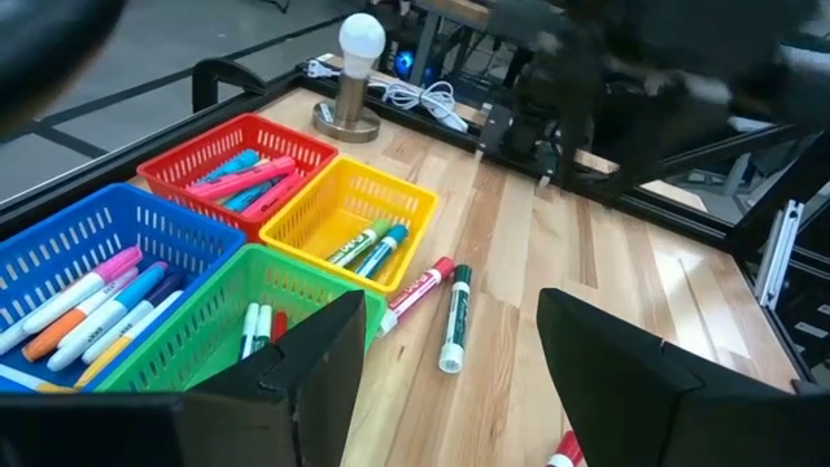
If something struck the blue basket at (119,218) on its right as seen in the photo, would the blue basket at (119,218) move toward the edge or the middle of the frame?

the edge

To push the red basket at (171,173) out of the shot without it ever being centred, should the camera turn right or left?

right

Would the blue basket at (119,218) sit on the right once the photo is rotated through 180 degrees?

yes

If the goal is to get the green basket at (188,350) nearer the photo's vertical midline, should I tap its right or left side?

left

